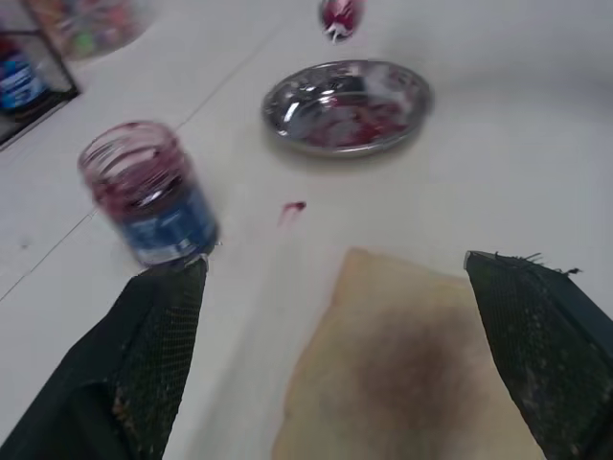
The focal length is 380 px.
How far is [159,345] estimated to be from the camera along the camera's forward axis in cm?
7.0

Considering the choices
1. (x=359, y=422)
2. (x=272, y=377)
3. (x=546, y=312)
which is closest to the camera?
(x=546, y=312)

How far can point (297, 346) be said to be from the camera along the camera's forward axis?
204mm

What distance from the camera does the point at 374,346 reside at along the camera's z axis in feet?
0.609

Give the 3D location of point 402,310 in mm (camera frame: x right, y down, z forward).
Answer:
(50, 39, 197)

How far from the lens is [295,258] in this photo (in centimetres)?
24.3

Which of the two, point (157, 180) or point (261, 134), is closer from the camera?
point (157, 180)

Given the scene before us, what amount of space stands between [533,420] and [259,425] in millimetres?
135

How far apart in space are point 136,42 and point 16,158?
260 mm

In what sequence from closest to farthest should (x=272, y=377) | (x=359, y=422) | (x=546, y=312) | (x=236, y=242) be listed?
1. (x=546, y=312)
2. (x=359, y=422)
3. (x=272, y=377)
4. (x=236, y=242)

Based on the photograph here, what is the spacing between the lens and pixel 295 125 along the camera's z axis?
335mm

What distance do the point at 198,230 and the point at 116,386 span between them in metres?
0.180

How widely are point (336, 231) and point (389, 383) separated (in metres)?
0.108

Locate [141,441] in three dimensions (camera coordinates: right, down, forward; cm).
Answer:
(-2.7, 3.4, 6.4)

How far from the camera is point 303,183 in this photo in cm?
28.9

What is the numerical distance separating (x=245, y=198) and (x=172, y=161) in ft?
0.286

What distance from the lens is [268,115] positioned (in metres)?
0.317

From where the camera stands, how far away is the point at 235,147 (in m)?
0.333

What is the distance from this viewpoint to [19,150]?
1.233 ft

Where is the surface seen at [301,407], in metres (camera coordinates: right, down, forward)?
(-0.002, 0.078, 0.172)

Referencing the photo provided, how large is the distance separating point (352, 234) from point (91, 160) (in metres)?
0.156

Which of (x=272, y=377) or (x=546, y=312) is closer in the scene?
(x=546, y=312)

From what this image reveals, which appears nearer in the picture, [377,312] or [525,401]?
[525,401]
